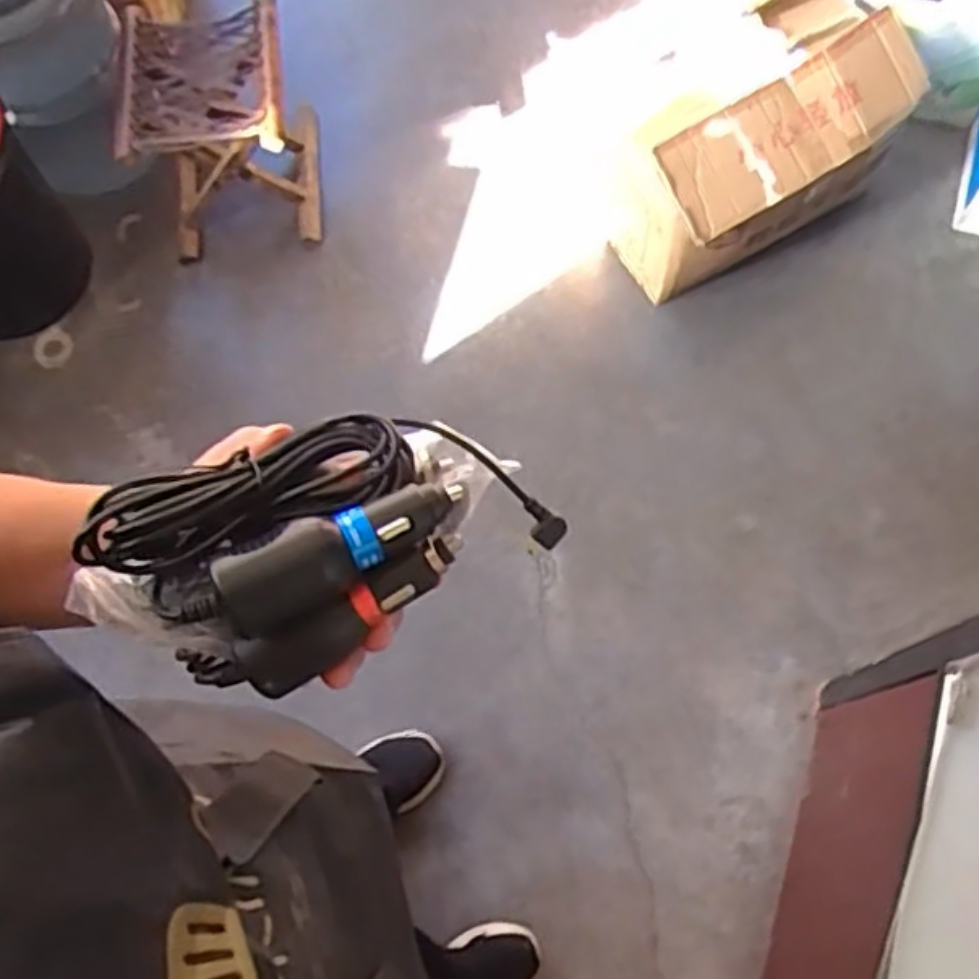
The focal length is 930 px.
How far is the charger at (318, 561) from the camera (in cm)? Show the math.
Edge pixels: (186, 618), (453, 495)
Physical size ~ 10.0 cm
Apparent size = sqrt((453 - 186)**2 + (618 - 495)**2) = 294 px
Distance from the camera = focal length * physical size / apparent size = 930 * 10.0 / 294 = 31.6 cm
